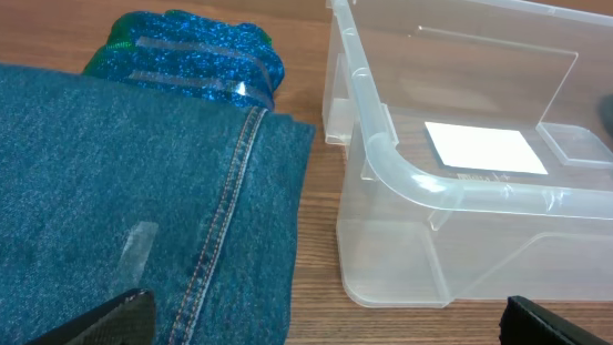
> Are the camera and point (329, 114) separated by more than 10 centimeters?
yes
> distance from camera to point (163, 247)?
approx. 20.5 centimeters
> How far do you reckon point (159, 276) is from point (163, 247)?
approx. 1.8 centimeters
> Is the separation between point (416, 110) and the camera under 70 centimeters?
yes
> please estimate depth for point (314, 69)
approx. 46.3 centimeters
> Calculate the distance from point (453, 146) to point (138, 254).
approx. 31.5 centimeters
